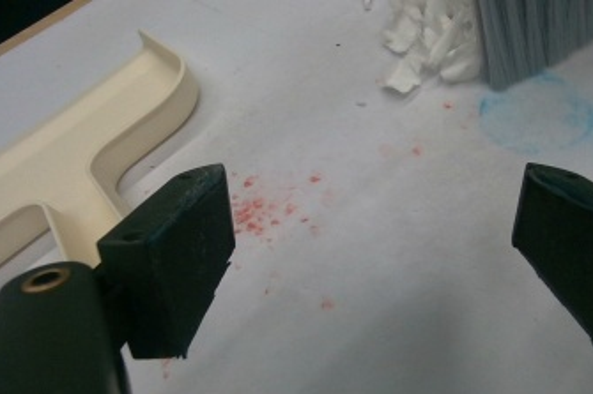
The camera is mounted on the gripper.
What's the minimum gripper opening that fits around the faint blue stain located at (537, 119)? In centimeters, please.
around 4.3 cm
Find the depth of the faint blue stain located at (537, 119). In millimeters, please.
around 158 mm
